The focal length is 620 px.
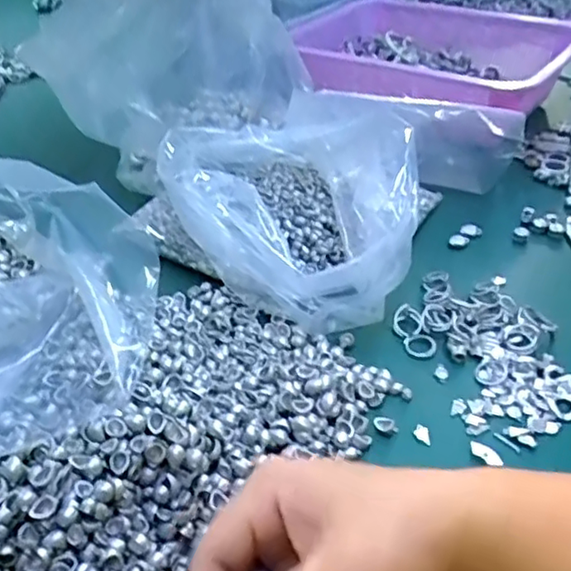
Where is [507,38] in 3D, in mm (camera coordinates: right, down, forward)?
(260, -289, 733)

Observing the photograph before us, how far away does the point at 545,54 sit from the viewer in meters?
0.796

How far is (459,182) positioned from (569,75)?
23.6 centimetres

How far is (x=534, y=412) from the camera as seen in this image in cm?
37.8

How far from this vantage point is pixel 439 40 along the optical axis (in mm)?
802

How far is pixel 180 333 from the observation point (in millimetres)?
430

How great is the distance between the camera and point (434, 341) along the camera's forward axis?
1.410ft

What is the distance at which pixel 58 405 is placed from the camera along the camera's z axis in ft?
1.152

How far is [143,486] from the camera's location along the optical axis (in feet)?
1.074

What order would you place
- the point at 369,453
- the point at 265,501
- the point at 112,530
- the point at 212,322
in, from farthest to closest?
the point at 212,322
the point at 369,453
the point at 112,530
the point at 265,501

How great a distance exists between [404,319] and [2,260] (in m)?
0.281

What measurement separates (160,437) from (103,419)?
3.2 centimetres

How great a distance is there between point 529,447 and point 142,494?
0.219 meters

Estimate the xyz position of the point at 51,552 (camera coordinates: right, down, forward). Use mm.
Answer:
(-109, 124, 289)

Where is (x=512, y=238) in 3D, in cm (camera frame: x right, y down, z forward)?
(18.8, -3.9, 51.8)

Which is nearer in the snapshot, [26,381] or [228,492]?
[228,492]

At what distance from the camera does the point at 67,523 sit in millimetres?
296

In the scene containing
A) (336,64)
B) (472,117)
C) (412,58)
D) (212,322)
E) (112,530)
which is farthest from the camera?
(412,58)

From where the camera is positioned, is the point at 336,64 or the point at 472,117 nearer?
the point at 472,117

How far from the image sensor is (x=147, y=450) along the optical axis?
32.8 centimetres

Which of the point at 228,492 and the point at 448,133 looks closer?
the point at 228,492

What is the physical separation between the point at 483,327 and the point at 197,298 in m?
0.209

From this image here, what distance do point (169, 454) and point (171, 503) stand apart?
25 mm
